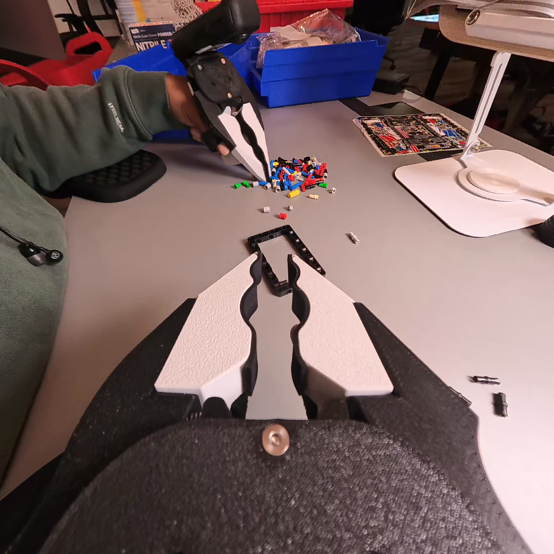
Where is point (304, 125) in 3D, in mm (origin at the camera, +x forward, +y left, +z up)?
(487, -58, 317)

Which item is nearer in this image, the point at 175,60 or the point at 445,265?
the point at 445,265

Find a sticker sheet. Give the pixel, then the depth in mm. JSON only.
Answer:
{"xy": [413, 135], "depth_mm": 447}

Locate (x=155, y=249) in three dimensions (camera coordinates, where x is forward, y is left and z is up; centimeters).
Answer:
(27.8, 14.5, 3.3)

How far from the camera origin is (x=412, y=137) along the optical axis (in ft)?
1.45

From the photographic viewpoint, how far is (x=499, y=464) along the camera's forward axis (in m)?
0.15

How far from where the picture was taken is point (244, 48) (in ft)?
1.64

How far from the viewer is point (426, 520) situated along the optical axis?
0.04 metres

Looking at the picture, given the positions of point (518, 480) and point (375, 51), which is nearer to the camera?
point (518, 480)

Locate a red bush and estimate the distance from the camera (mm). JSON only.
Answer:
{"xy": [282, 215], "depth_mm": 302}

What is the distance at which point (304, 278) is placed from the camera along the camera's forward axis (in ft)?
0.36

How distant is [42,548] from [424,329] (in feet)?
0.79

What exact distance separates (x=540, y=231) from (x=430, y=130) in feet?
0.98

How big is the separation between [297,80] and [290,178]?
332 millimetres

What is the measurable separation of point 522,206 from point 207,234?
410mm

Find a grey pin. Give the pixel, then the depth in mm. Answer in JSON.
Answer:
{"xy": [353, 237], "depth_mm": 275}

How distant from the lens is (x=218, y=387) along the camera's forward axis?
65 mm

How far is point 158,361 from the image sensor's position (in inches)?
2.76

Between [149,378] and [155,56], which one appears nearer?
[149,378]

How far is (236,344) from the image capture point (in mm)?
76
